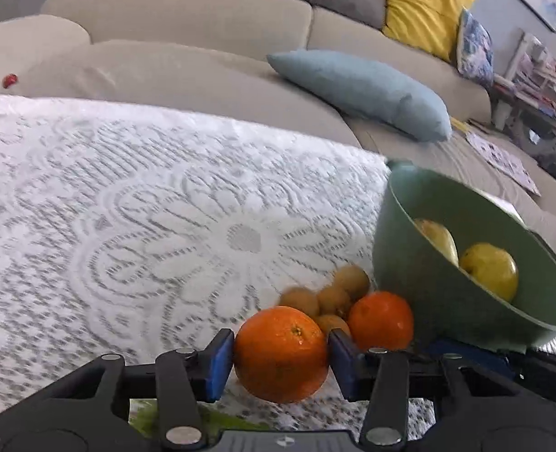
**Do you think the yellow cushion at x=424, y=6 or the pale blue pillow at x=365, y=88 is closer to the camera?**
The pale blue pillow.

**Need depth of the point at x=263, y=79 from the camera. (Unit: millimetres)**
723 mm.

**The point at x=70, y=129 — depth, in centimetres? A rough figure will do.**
34 cm.

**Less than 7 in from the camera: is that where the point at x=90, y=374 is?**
Yes.

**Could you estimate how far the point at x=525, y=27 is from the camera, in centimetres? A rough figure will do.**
128 cm.

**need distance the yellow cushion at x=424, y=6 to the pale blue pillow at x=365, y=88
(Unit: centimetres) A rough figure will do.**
86 cm.

